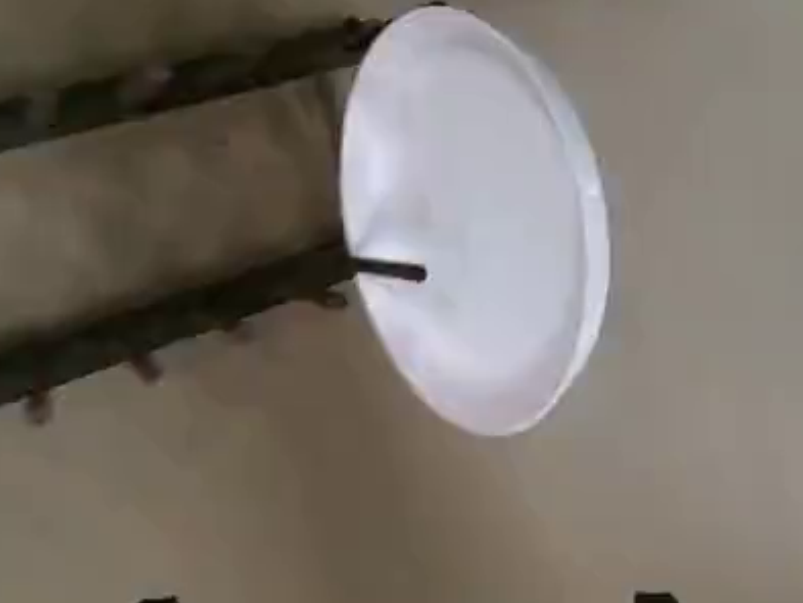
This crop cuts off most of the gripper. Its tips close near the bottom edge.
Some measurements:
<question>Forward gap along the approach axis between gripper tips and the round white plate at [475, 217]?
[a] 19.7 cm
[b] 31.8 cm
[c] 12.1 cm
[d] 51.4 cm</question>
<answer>a</answer>
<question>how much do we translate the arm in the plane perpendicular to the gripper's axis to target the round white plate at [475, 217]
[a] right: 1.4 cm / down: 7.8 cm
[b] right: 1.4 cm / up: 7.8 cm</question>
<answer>b</answer>
